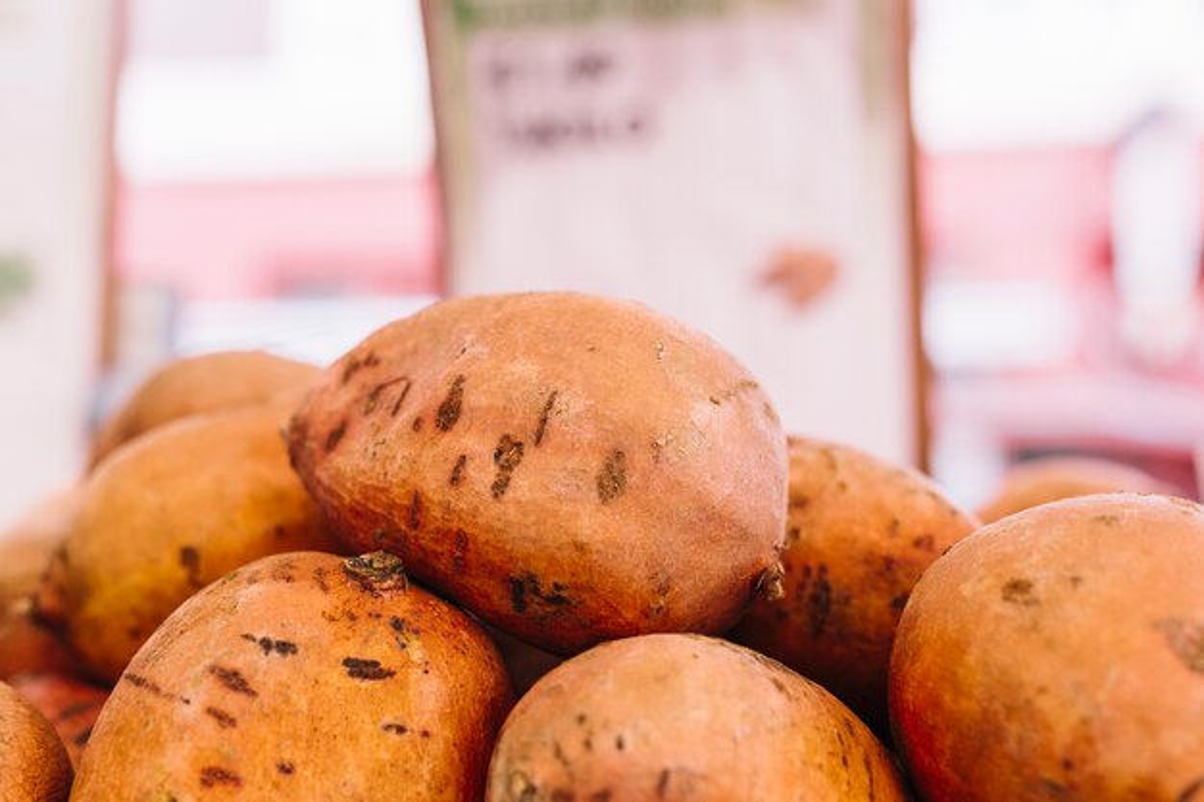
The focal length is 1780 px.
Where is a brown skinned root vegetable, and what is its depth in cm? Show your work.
Position in the image: (552, 464)
Endpoints: (299, 410), (783, 514)
Size in pixels = √((783 - 299)² + (514 - 410)²) = 495 px
Physical size ≈ 13.5 cm
Distance = focal length · physical size / size in pixels = 1780 · 13.5 / 495 = 48.5 cm
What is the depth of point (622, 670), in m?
0.437
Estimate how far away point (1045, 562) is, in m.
0.445
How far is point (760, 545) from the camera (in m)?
0.490
